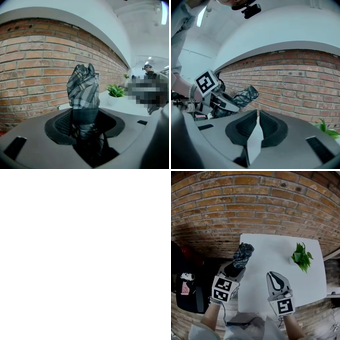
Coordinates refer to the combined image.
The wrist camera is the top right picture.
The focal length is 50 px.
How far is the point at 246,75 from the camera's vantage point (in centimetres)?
68.3

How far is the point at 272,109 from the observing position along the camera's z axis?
16.40 inches

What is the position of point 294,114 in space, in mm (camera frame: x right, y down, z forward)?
(310, 235, 293)

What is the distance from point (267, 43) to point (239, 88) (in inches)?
26.91

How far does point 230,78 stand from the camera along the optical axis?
970 millimetres

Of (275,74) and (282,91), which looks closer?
(282,91)

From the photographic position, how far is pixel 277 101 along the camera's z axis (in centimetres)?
39.8

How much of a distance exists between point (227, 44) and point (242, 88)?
1474 millimetres

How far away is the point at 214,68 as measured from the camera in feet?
6.034

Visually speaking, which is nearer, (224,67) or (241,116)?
(241,116)

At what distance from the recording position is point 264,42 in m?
0.390

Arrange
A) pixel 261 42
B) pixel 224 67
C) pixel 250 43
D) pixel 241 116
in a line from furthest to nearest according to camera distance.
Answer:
1. pixel 224 67
2. pixel 250 43
3. pixel 261 42
4. pixel 241 116

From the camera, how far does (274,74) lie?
0.453 m

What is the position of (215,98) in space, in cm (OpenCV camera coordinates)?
(-14.2, 4.9, 14.6)

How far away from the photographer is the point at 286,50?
391 millimetres

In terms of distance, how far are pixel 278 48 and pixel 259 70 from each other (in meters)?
0.309

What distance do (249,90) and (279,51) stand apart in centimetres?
51.9
